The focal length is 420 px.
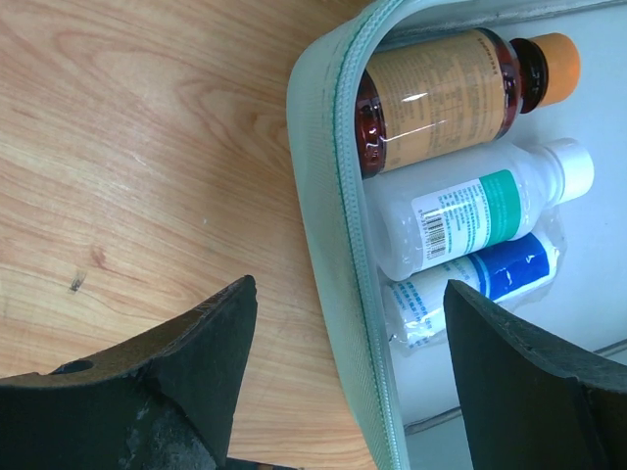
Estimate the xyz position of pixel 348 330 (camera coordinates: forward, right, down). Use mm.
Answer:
(151, 13, 34)

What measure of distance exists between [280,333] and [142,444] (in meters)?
0.145

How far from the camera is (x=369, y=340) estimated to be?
0.414ft

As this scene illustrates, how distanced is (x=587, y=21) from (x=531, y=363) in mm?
192

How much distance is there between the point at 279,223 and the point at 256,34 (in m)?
0.080

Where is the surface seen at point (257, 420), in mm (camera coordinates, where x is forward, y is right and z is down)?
(227, -29, 99)

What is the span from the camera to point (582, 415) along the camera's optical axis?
0.189 ft

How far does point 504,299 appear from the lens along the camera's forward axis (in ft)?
0.631

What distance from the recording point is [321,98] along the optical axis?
0.114 m

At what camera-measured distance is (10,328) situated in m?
0.188

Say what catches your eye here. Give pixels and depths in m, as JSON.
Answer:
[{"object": "orange cap", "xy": [559, 69], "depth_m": 0.158}, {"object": "green label", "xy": [479, 211], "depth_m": 0.157}]

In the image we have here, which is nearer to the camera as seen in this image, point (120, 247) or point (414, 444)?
point (120, 247)

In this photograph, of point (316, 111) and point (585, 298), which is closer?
point (316, 111)

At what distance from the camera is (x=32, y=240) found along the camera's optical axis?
0.590ft

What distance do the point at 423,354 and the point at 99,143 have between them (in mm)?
183

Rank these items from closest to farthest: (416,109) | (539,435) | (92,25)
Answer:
(539,435), (416,109), (92,25)

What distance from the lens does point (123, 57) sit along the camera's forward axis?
167mm

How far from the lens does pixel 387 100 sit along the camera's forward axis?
0.457ft
